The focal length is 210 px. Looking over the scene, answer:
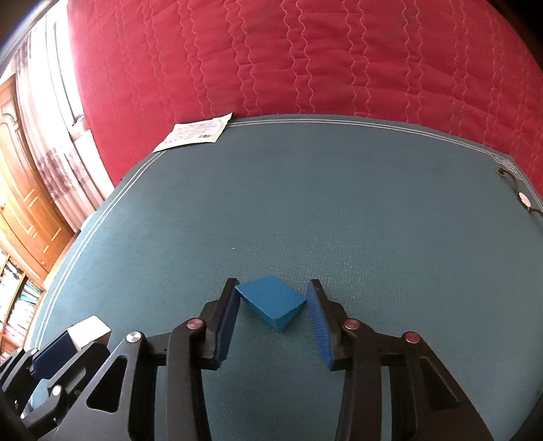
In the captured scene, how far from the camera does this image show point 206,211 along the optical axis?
189mm

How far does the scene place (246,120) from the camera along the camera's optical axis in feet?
1.107

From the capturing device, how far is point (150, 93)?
1.090ft

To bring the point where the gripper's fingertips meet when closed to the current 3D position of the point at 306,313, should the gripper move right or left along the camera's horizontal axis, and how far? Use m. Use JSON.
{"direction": "right", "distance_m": 0.018}

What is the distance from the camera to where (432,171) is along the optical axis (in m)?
0.186

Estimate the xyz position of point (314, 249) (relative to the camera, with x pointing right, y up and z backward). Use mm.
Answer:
(29, -14, -145)

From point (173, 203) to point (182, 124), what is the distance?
27.5cm

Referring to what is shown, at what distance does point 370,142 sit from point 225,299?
0.255 metres

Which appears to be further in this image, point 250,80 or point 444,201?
point 250,80

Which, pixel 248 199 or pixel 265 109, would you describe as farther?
pixel 265 109

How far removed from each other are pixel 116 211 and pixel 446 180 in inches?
16.21

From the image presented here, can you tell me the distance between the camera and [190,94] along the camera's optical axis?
1.080 feet

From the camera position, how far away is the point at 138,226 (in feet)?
0.629

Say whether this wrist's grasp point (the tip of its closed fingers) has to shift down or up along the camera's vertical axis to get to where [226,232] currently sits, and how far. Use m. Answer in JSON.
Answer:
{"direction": "up", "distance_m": 0.035}

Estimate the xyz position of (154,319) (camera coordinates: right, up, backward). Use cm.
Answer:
(-8.6, -6.4, -12.2)

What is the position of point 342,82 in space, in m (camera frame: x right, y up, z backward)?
(0.114, 0.244, -0.266)

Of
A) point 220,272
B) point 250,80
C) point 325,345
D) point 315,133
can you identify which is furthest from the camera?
point 250,80

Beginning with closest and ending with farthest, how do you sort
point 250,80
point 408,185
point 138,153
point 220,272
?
1. point 220,272
2. point 408,185
3. point 250,80
4. point 138,153

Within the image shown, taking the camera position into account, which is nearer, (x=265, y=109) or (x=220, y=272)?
(x=220, y=272)

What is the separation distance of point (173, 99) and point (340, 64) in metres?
0.333

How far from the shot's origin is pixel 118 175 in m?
0.550

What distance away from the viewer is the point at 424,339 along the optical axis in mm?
88

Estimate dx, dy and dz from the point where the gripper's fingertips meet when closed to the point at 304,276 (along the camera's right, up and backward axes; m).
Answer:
(0.019, 0.007, -0.003)

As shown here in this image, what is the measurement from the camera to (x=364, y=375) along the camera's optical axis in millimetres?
48

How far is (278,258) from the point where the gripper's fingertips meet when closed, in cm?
2.3

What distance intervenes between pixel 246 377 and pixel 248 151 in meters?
0.243

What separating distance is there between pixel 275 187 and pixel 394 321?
15.2 cm
